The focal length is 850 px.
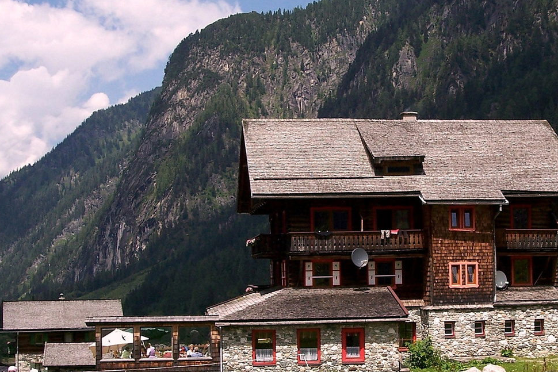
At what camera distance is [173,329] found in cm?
4280

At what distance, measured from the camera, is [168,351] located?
1773 inches

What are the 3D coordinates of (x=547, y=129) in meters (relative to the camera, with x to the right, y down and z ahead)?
(17.42, -3.66, 54.07)

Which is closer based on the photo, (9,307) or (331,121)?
(331,121)

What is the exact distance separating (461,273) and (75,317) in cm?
3734

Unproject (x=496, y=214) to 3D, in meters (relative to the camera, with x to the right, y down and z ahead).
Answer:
(12.17, 1.57, 46.77)

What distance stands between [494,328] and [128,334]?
72.8 ft

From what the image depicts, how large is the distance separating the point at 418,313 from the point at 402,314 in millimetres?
5118

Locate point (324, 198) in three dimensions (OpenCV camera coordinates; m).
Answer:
(2.50, 0.69, 46.03)

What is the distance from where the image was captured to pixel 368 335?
41740 mm

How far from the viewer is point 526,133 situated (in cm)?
5318

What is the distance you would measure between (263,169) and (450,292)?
1234cm

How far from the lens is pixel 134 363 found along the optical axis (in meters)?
42.2

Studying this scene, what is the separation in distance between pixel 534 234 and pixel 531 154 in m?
5.65

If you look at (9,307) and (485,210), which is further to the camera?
(9,307)

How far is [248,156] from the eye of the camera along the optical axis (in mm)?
47951

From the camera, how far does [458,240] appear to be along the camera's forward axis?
46.4 meters

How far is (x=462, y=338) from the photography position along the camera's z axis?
4549 centimetres

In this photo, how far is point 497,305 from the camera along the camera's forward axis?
46207mm

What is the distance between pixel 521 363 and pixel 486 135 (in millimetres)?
15993
